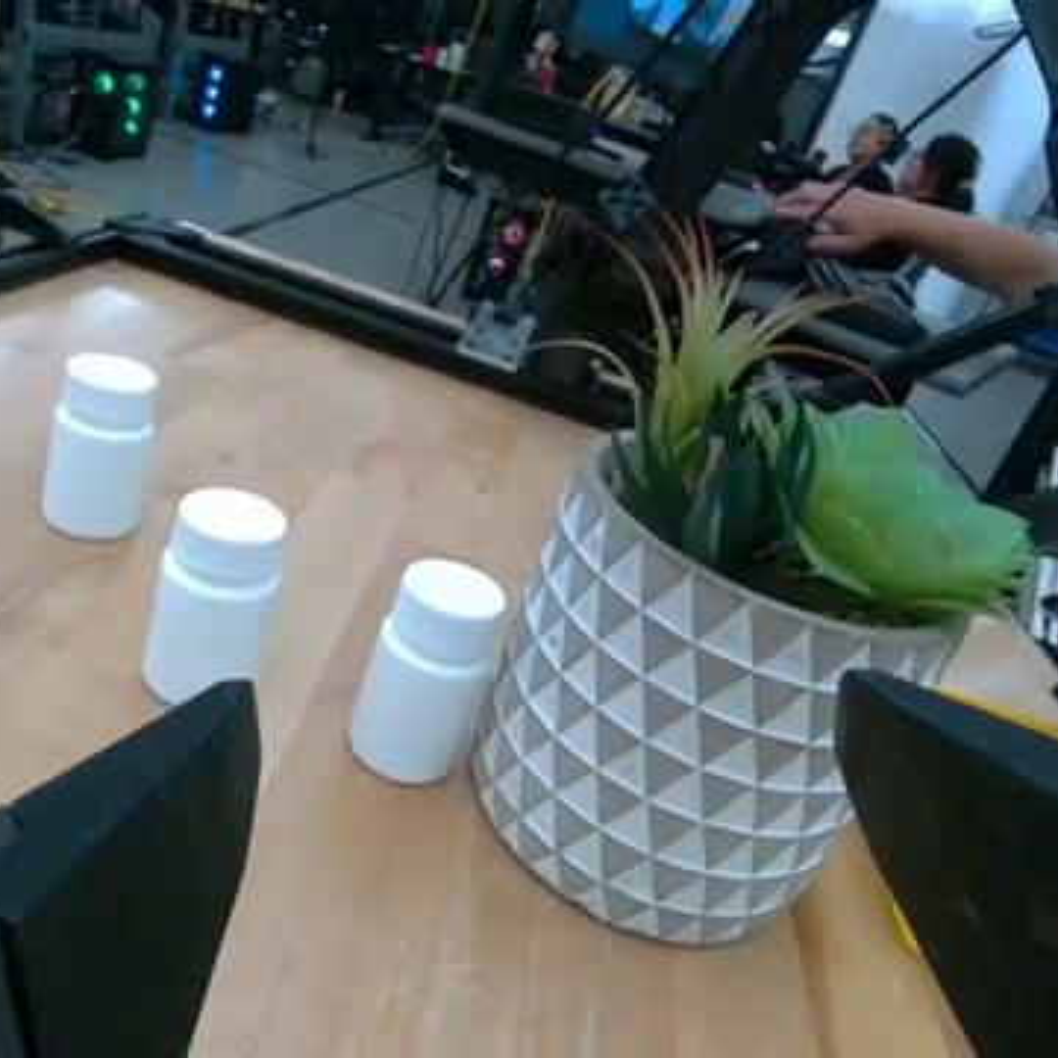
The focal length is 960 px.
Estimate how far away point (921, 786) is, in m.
0.090
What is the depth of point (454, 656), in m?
0.309
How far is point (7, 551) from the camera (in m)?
0.378
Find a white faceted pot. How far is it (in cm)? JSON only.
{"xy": [659, 783], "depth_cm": 27.7}
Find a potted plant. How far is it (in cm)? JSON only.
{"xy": [771, 556], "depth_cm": 26.0}
